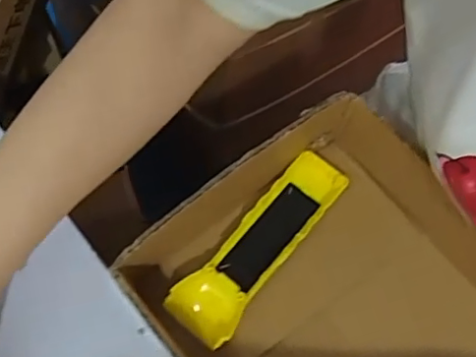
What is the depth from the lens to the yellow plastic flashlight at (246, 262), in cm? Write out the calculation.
Edge pixels: (338, 169), (185, 328)
Real span across the line of sight ≈ 16.7 cm
Span in pixels = √((338 − 185)² + (328 − 169)²) = 221 px
Focal length ≈ 590 px
Distance from the camera = focal length × real span / span in pixels = 590 × 16.7 / 221 = 44.6 cm
